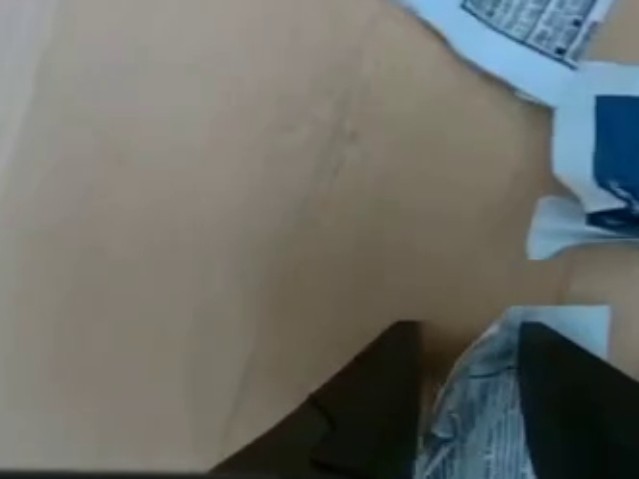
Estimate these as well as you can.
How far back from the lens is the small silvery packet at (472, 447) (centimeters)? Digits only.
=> 10.3
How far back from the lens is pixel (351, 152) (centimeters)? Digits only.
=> 9.6
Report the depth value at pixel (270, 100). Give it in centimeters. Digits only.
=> 9.6
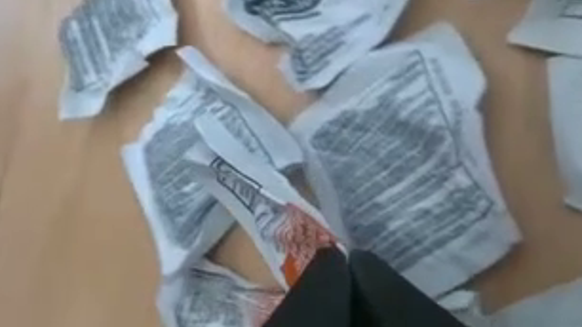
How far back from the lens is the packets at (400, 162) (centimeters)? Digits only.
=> 12.8
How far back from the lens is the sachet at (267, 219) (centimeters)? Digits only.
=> 14.3
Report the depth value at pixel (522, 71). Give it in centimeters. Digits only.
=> 12.0
